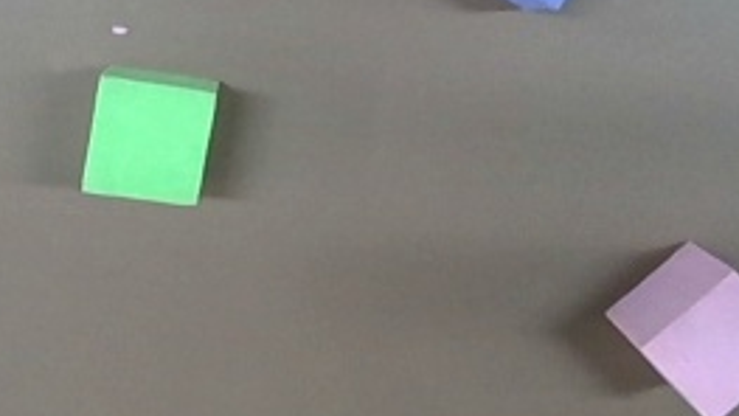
If the green cube at <153, 119> is your reference, is the pink block at <695, 321> up or down in this image? Answer: Down.
Answer right or left: where is the green cube at <153, 119> relative to the pink block at <695, 321> in the photo? Answer: Left.
Assess: is the green cube at <153, 119> narrow enough for a finger spread of 7 centimeters? Answer: Yep.
